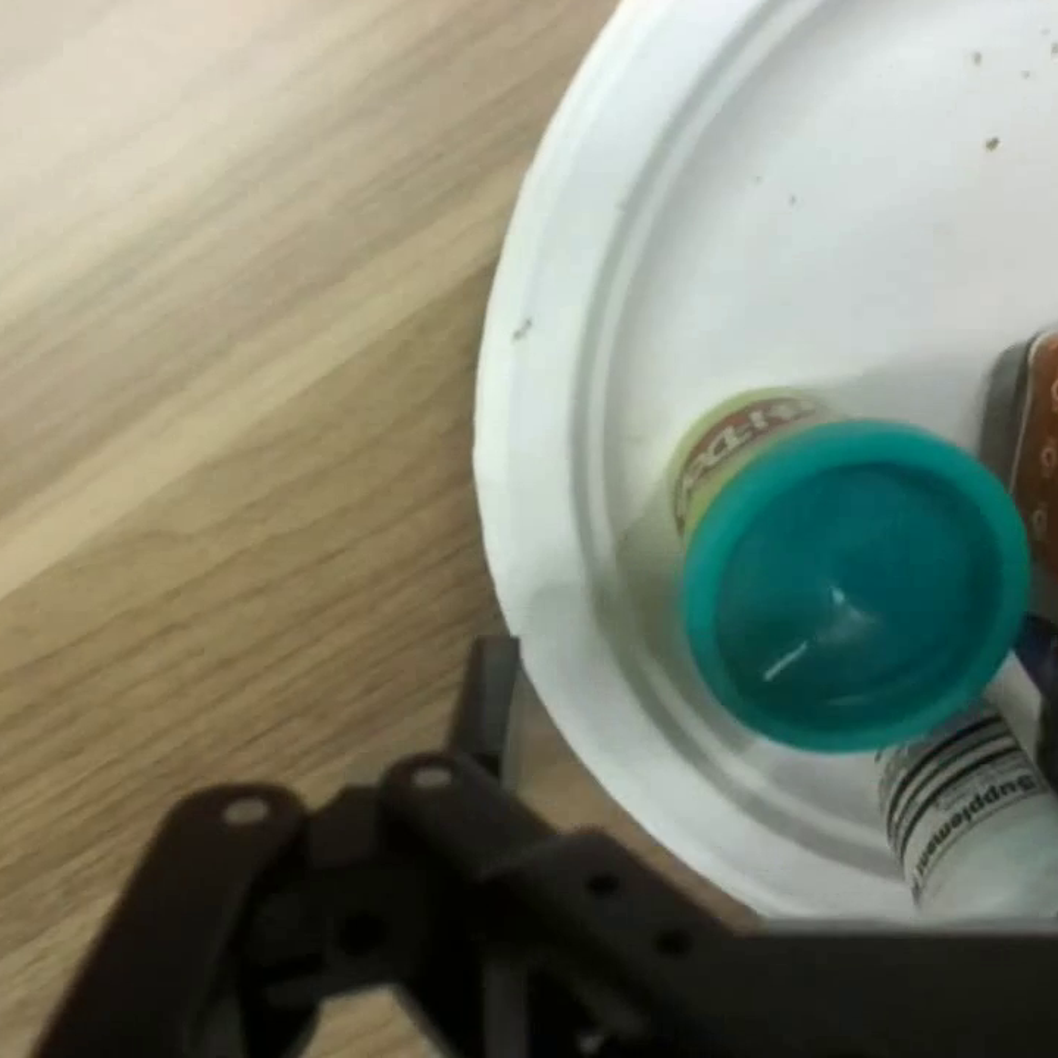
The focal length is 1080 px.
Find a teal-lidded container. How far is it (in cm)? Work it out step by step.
Pixel: (851, 531)
Opposite edges: (681, 583), (1028, 551)
Span in the image = √((1028 - 681)² + (583 - 551)²) = 348 px
Physical span ≈ 4.8 cm
Depth = focal length · physical span / span in the image = 1080 · 4.8 / 348 = 14.9 cm
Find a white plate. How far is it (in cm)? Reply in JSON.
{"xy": [786, 229], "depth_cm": 18.8}
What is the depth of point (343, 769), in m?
0.226
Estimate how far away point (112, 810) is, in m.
0.226
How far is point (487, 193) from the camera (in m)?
0.187
